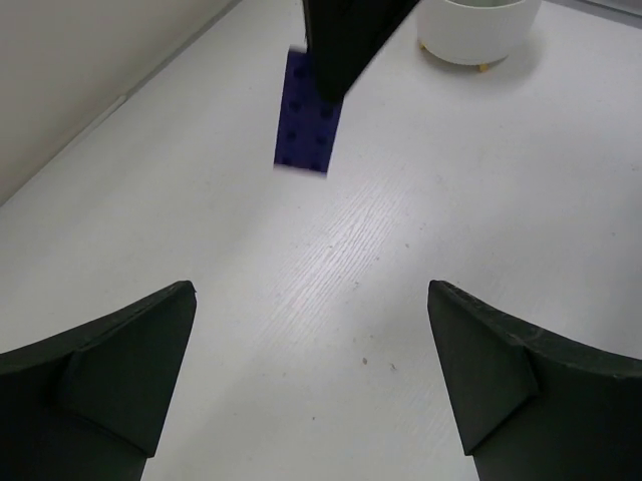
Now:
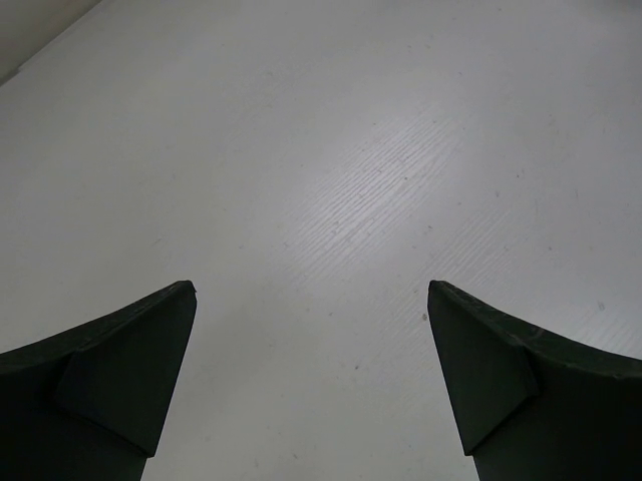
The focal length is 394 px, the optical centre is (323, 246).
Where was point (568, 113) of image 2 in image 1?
[450, 173]
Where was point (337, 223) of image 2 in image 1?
[279, 295]
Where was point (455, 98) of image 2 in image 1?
[360, 176]
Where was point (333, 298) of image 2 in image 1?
[284, 359]
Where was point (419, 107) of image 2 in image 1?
[333, 188]
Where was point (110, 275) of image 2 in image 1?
hidden
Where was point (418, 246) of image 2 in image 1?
[349, 300]
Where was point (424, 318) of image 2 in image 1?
[365, 362]
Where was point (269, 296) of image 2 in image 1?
[228, 368]
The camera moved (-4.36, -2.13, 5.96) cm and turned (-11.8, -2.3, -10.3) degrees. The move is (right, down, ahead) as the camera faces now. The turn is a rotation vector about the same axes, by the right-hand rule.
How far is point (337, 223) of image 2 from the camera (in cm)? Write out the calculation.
Match in image 1: (279, 295)
Lens distortion: small
With the camera's turn undone = (279, 295) rotated by (11.8, 2.3, 10.3) degrees = (294, 207)
Disparity in x = 294 - 337 = -43 px
Pixels from centre = 294 - 323 = -29 px
Depth = (focal length * move right - pixels from centre * move ahead) / disparity = (394 * (-4.36) - (-29) * 5.96) / (-43) = (-1717.84 - (-172.84)) / (-43) = -1545 / (-43) = 35.9 cm
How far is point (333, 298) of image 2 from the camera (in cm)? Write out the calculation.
Match in image 1: (284, 359)
Lens distortion: small
With the camera's turn undone = (284, 359) rotated by (11.8, 2.3, 10.3) degrees = (289, 268)
Disparity in x = 289 - 333 = -44 px
Pixels from centre = 289 - 323 = -34 px
Depth = (focal length * move right - pixels from centre * move ahead) / disparity = (394 * (-4.36) - (-34) * 5.96) / (-44) = (-1717.84 - (-202.64)) / (-44) = -1515.2 / (-44) = 34.4 cm
